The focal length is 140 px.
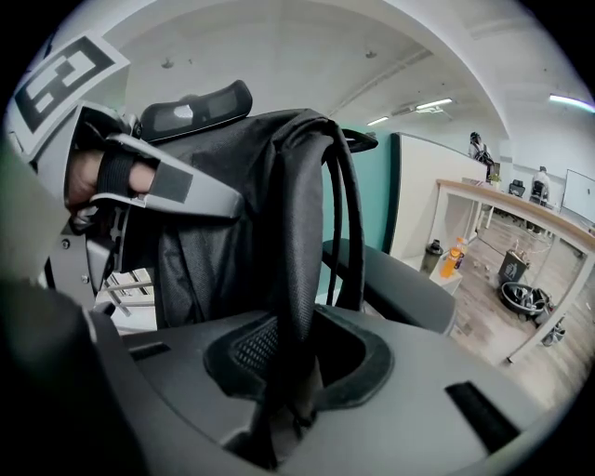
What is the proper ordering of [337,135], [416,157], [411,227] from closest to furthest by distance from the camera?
[337,135] < [416,157] < [411,227]

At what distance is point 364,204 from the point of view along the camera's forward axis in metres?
0.630

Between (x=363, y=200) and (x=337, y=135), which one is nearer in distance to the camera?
(x=337, y=135)

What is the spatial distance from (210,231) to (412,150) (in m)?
0.852

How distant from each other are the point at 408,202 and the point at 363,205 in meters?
0.274

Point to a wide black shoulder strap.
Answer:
(297, 231)

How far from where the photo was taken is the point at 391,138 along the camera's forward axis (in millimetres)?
523

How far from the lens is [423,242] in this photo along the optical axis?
0.773 metres

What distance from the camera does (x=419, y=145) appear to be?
0.512 metres

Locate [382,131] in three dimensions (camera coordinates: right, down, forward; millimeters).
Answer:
(376, -486, 509)

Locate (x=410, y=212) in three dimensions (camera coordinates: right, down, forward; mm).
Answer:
(598, -131, 653)

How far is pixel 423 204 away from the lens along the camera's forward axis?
0.655 meters

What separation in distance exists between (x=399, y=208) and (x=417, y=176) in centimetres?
20.9

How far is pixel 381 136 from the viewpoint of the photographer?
0.516m

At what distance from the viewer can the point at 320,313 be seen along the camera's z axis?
0.283ft

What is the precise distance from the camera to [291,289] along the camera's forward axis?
8.9 centimetres

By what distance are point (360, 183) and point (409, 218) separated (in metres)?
0.375

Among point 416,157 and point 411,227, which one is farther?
point 411,227
